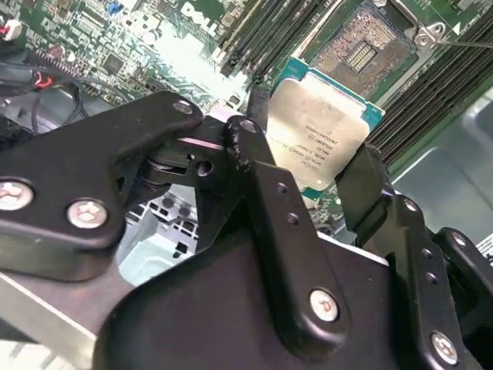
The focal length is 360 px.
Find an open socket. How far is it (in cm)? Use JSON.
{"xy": [364, 39], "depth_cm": 24.4}
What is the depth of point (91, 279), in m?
0.060
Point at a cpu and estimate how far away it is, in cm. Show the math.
Position in the image: (317, 129)
Edges: (269, 103), (351, 157)
Apparent span = sqrt((351 - 269)^2 + (157 - 103)^2) = 98 px
Physical span: about 4.2 cm
Depth = focal length * physical span / apparent span = 360 * 4.2 / 98 = 15.4 cm
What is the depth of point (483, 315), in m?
0.095
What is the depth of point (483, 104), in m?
0.268
